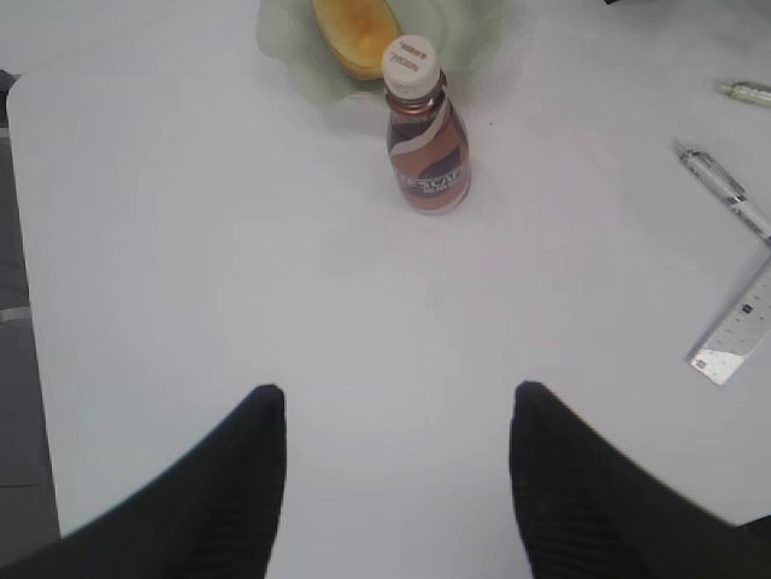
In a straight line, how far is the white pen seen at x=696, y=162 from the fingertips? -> 412 mm.
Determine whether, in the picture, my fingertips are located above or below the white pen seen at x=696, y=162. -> Below.
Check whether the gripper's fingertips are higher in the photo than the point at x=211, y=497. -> Yes.
